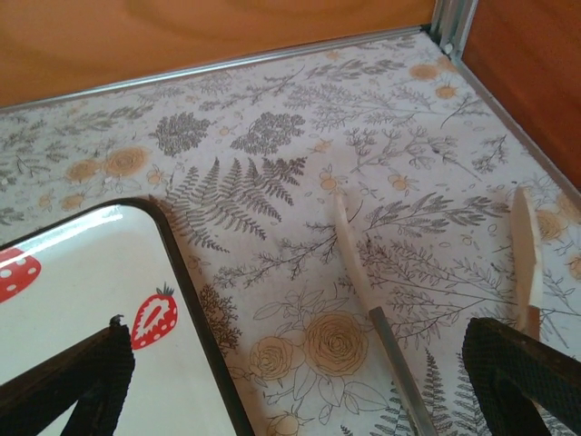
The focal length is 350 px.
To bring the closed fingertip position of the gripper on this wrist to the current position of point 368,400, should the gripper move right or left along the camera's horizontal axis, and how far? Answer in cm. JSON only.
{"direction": "right", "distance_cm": 4.1}

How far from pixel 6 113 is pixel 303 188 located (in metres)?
0.353

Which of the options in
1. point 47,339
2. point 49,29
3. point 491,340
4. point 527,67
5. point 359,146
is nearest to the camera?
point 491,340

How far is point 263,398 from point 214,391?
0.028 m

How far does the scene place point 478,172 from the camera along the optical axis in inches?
11.40

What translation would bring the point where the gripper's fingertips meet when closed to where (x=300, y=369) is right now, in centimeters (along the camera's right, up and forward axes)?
(0.3, -5.7, 11.6)

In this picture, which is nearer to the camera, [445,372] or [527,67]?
[445,372]

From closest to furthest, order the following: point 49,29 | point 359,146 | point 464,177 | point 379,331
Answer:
point 379,331, point 464,177, point 359,146, point 49,29

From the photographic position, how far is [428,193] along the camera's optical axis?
0.280 metres

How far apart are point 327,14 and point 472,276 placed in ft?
1.168

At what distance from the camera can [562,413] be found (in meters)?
0.063

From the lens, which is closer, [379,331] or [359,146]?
[379,331]

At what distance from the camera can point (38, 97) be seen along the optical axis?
427mm

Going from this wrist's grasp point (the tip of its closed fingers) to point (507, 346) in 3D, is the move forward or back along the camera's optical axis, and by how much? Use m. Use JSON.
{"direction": "back", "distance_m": 0.018}

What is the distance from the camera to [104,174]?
0.322 meters

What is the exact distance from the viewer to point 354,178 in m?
0.295

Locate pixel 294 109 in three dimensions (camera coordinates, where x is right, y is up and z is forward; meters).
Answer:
(0.003, 0.112, 0.355)

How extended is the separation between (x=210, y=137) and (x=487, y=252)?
10.11 inches

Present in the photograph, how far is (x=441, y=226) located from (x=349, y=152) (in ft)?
0.336

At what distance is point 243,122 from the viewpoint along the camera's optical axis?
350 mm

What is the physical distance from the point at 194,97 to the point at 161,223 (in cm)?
17.8

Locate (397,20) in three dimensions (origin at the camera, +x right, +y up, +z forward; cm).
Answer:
(13.5, 25.8, 45.0)

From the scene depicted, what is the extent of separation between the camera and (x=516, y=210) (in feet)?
0.814

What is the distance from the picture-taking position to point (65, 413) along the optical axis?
203 millimetres

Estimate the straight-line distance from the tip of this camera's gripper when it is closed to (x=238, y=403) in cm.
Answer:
11.7

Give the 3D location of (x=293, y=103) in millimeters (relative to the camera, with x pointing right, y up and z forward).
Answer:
(2, 121, 361)
